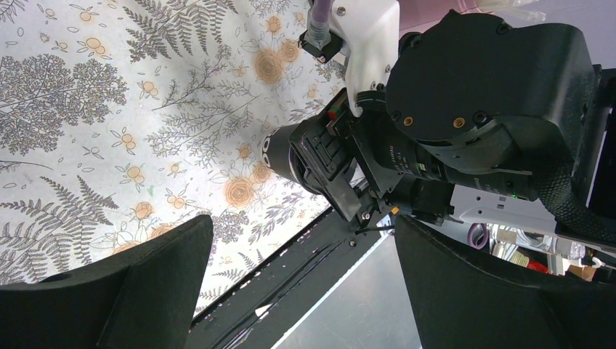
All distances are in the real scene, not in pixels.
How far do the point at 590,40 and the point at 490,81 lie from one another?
0.610 m

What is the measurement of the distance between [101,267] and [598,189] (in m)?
0.197

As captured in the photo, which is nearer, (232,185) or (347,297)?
(232,185)

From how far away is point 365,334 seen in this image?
0.607 m

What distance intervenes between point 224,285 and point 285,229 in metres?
0.115

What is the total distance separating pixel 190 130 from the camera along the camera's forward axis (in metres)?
0.370

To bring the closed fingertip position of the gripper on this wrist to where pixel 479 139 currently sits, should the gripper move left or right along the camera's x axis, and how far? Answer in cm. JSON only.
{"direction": "right", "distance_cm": 6.9}

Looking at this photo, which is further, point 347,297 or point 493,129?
point 347,297

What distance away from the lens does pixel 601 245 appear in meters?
0.144

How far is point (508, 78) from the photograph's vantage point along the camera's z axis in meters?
0.108

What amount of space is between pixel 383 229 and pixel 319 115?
1.359 ft

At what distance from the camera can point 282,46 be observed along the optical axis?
16.82 inches

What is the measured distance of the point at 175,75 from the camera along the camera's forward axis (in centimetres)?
35.3

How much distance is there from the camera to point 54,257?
30.8cm

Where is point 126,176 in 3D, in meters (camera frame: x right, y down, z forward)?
(-0.198, -0.002, 0.336)

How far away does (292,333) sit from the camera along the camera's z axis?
497 mm

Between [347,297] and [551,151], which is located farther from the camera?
[347,297]

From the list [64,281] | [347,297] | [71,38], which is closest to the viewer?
[64,281]

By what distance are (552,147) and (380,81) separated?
122 mm

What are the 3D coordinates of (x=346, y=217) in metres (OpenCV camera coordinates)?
(0.032, 0.035, 0.272)

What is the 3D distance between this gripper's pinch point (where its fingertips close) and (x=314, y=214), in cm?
35.1

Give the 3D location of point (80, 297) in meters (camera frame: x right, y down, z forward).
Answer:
(-0.046, 0.024, 0.062)

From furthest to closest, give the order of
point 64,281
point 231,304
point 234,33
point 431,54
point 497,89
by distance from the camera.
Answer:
point 231,304
point 234,33
point 431,54
point 497,89
point 64,281

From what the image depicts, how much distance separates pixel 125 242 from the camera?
34.3 cm

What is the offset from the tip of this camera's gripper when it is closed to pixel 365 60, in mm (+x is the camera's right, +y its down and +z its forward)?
(39, -97, 58)

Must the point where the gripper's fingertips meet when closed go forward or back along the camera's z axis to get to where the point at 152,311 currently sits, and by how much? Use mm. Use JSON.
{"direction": "back", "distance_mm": 59}

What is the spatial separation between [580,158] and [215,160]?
13.73 inches
